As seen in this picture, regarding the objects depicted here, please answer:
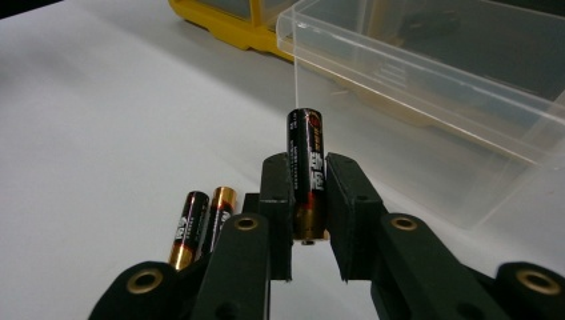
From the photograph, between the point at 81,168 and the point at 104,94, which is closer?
the point at 81,168

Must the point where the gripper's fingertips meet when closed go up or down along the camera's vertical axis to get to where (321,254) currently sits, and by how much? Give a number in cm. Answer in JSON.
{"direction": "down", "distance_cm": 4.4}

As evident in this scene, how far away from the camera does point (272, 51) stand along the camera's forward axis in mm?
279

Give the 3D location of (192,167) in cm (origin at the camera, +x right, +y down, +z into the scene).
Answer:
(-6.3, 0.5, 20.5)

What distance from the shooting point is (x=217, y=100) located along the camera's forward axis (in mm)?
253

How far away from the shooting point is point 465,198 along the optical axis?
0.180m

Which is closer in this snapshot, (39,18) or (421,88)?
(421,88)

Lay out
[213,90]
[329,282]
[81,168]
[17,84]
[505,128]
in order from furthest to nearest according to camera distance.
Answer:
1. [17,84]
2. [213,90]
3. [81,168]
4. [329,282]
5. [505,128]

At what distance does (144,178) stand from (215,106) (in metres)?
0.084

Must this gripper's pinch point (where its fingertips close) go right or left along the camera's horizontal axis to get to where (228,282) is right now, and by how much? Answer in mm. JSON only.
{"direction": "left", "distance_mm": 19}

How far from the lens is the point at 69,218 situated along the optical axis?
183 millimetres

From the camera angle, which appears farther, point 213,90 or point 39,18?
point 39,18

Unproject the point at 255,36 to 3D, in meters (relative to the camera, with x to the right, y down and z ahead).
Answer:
(-0.025, -0.120, 0.278)

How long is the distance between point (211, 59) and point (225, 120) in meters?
0.098

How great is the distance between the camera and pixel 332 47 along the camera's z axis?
0.383ft

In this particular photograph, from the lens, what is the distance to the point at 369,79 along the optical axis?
0.368ft

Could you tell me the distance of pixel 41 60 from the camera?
31.1 cm

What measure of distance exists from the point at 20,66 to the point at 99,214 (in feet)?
0.791

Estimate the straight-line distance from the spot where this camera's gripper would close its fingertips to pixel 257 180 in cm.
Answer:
8.6

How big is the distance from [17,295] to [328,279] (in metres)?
0.166

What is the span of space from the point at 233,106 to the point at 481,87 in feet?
0.619

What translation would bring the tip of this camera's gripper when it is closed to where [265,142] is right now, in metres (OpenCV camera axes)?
(-0.021, -0.022, 0.106)

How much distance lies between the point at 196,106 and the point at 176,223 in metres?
0.112

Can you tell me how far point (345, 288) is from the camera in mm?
149

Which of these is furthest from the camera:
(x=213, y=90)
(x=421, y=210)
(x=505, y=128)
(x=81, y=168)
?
(x=213, y=90)

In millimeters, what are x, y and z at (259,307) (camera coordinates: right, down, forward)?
(-4, 25, 48)

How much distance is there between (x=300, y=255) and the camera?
6.36 inches
